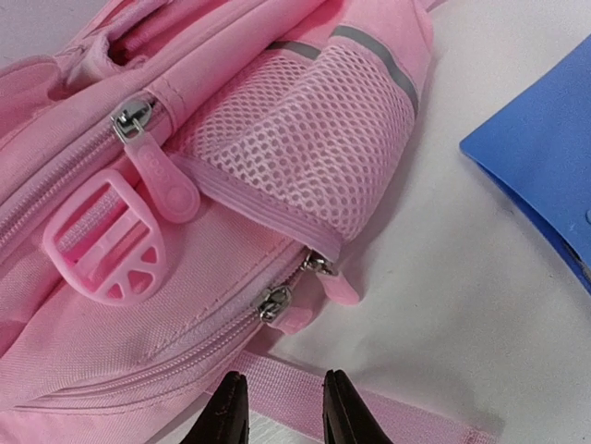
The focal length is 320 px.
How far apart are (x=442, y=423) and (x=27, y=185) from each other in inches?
6.54

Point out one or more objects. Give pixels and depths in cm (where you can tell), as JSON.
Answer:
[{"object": "pink plastic buckle", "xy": [106, 250], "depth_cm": 7.6}, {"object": "pink strap", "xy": [370, 406]}]

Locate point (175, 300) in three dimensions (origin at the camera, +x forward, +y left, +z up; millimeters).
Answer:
(87, 33, -23)

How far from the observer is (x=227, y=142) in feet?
0.300

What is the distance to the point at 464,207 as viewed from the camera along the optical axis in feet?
0.437

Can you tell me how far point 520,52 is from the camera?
0.156 metres

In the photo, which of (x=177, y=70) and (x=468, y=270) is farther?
(x=468, y=270)

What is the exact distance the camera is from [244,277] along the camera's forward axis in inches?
3.64

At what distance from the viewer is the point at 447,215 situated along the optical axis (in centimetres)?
13.5

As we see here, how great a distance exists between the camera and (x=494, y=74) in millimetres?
156

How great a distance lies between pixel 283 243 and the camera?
98mm

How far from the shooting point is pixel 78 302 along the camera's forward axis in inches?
3.22

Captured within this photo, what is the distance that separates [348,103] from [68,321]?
114mm

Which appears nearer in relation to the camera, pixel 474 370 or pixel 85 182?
pixel 85 182

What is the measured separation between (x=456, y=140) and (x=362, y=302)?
0.098 m

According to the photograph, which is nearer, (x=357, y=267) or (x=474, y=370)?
(x=474, y=370)

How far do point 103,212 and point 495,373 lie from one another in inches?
5.91

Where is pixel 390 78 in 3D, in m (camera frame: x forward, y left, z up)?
(0.108, -0.038, 0.054)
